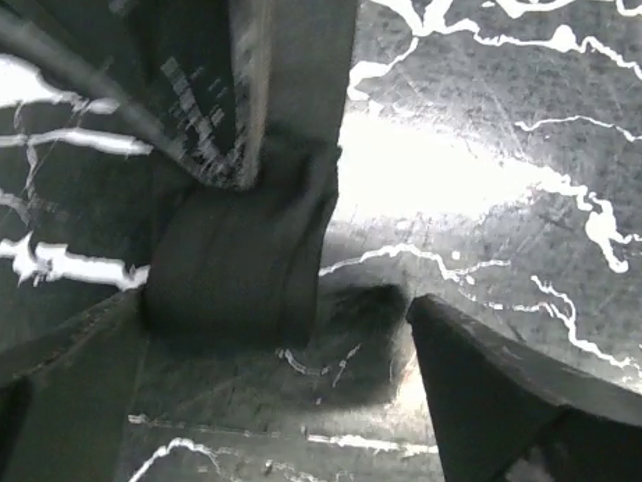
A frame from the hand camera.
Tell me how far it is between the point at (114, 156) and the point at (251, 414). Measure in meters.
0.08 meters
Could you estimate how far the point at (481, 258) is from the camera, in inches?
6 inches
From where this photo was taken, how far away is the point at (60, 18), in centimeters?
10 centimeters
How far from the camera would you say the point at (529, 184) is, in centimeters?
16 centimeters
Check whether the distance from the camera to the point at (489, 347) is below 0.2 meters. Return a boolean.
True
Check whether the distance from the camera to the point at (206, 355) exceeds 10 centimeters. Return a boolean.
True
